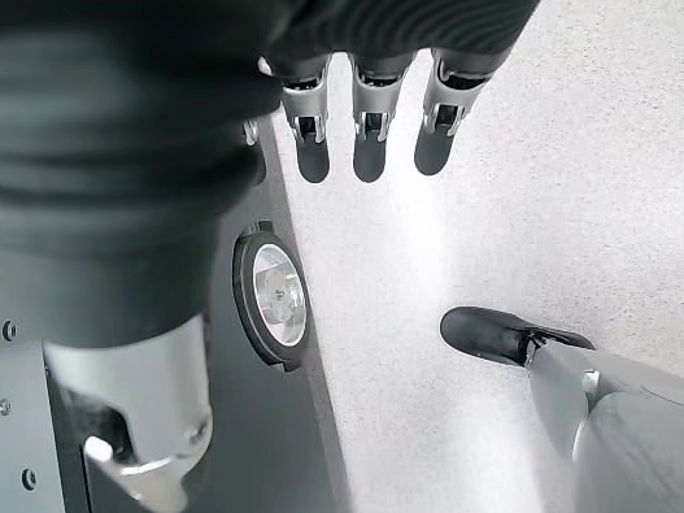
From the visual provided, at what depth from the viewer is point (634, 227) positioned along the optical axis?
542 millimetres

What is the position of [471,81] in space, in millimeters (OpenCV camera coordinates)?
(45, -61, 150)

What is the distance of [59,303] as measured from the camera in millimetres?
67

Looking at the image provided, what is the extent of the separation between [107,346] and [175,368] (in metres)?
0.015

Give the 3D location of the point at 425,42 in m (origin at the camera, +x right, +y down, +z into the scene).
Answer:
(0.019, -0.050, 0.100)

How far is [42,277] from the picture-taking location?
0.211 ft

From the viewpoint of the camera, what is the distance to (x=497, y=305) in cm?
56.9

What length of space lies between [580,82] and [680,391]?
17.31 inches

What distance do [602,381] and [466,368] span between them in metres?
0.285

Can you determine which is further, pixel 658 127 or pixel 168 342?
pixel 658 127

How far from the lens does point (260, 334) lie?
18.38 inches

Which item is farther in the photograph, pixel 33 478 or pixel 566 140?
pixel 566 140

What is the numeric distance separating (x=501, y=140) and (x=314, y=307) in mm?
355

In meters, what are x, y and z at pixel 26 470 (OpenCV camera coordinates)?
(-0.188, 0.128, 0.228)

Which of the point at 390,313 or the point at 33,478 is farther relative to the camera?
the point at 390,313

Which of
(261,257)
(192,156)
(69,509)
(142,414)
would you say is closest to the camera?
(192,156)

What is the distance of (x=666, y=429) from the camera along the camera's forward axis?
9.26 inches

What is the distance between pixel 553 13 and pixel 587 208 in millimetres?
268

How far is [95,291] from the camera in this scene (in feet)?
0.222

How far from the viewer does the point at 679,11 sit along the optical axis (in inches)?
21.89

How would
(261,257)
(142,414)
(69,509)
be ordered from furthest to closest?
(261,257) > (69,509) > (142,414)

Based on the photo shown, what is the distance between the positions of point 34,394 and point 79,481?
58mm

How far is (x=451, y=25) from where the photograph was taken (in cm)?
9.6
